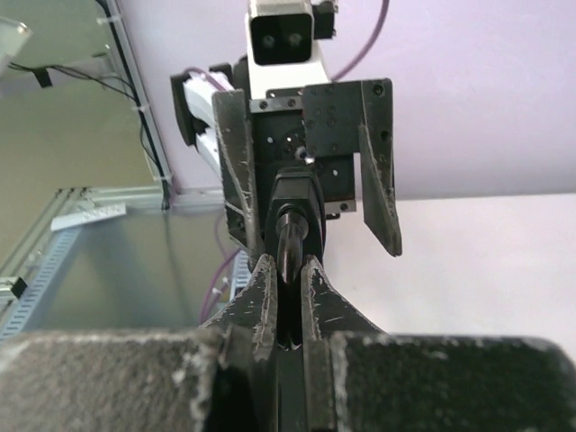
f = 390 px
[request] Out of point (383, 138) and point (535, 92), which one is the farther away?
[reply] point (535, 92)
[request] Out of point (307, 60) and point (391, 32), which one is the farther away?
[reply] point (391, 32)
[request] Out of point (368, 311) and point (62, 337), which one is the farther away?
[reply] point (368, 311)
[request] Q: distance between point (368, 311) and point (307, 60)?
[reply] 43.5 cm
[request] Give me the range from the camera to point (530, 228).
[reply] 71.8 cm
